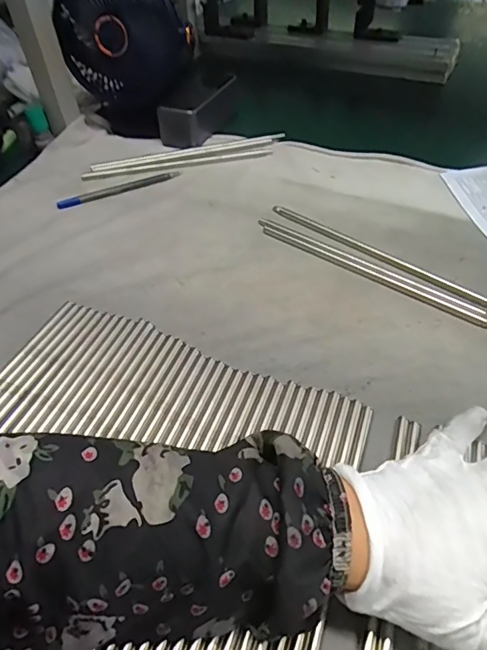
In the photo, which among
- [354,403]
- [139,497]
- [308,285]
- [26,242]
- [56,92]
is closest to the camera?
[139,497]

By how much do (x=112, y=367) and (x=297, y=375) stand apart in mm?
141

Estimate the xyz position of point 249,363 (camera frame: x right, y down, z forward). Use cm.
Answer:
(0.5, 3.0, 38.2)

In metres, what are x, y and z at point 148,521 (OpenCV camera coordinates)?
(-0.040, 0.082, 0.207)

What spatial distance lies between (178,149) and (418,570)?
1.734 ft

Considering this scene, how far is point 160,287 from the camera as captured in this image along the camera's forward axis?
1.464 feet

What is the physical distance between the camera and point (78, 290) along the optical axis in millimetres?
444

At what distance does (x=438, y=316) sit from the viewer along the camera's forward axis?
0.404 metres

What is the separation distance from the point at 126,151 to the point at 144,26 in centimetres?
14.3

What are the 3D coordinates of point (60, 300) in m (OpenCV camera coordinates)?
(-0.162, -0.022, 0.433)

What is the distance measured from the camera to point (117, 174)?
23.10 inches

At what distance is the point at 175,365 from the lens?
14.72 inches

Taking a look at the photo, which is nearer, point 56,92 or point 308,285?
point 308,285

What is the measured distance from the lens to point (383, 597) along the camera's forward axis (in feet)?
0.746

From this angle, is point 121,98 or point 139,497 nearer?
point 139,497

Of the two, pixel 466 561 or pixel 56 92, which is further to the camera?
pixel 56 92

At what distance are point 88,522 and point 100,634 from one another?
0.059m

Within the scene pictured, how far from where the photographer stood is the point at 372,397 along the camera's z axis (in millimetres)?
349

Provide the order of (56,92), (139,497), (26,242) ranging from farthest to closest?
1. (56,92)
2. (26,242)
3. (139,497)

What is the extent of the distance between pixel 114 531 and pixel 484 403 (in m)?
0.260

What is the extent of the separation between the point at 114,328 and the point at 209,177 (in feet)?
0.819

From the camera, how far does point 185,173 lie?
1.914 ft

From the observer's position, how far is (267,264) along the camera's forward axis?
0.453m
